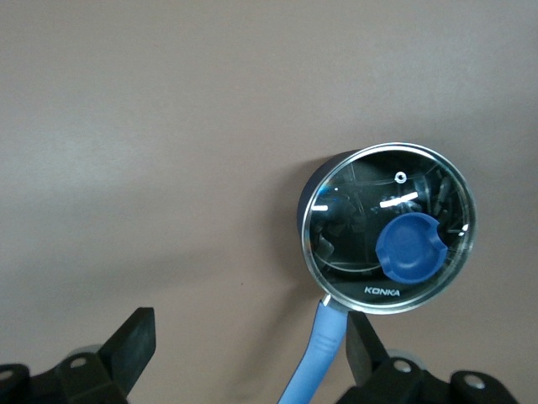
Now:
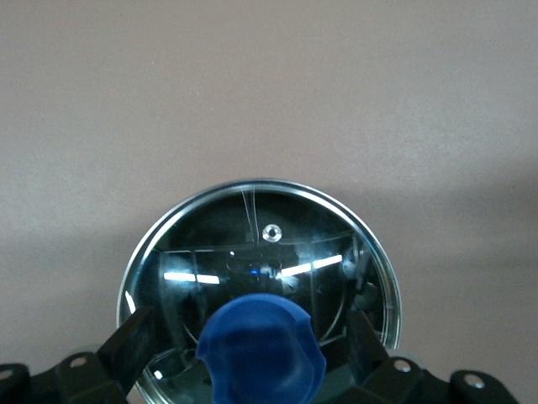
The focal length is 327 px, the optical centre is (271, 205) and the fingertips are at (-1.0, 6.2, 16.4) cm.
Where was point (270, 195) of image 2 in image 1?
[391, 152]
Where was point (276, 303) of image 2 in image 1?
[418, 216]
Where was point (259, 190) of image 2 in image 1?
[386, 150]
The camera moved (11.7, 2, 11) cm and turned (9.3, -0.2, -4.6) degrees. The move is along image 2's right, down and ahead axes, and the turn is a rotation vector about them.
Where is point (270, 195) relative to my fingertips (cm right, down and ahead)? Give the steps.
Match in image 1: (391, 152)
Lens distortion: small
Without the rotation = (391, 152) rotated by (-9.3, 0.2, 4.6) degrees = (393, 215)
Parallax in x = 393 - 270 = 123 px
Pixels from centre = 393 - 271 = 122 px
Depth = (focal length * move right - pixels from centre * move ahead) / parallax = (327 * 11.7 - 122 * 11) / 123 = (3825.9 - 1342) / 123 = 2483.9 / 123 = 20.2 cm
Right of the camera = (x - centre x) * depth / focal length = (270 - 271) * 20.2 / 327 = -0.1 cm
Down from the camera = (y - centre y) * depth / focal length = (195 - 205) * 20.2 / 327 = -0.6 cm
Offset = (right, down, depth) - fingertips = (-0.1, -0.6, 20.2) - (-1.0, 6.2, 16.4) = (0.9, -6.8, 3.8) cm
If I closed now, would that point be between the fingertips? no
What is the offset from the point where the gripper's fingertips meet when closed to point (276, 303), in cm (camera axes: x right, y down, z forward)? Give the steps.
Match in image 1: (418, 216)
Lens distortion: small
Without the rotation = (418, 216) rotated by (-9.3, 0.2, 4.6) degrees = (419, 282)
Parallax in x = 419 - 276 = 143 px
Pixels from centre = 419 - 271 = 148 px
Depth = (focal length * move right - pixels from centre * move ahead) / parallax = (327 * 11.7 - 148 * 11) / 143 = (3825.9 - 1628) / 143 = 2197.9 / 143 = 15.4 cm
Right of the camera = (x - centre x) * depth / focal length = (276 - 271) * 15.4 / 327 = 0.2 cm
Down from the camera = (y - centre y) * depth / focal length = (303 - 205) * 15.4 / 327 = 4.6 cm
Offset = (right, down, depth) - fingertips = (0.2, 4.6, 15.4) - (-1.0, 6.2, 16.4) = (1.2, -1.6, -1.0) cm
If I closed now, would that point be between the fingertips? maybe
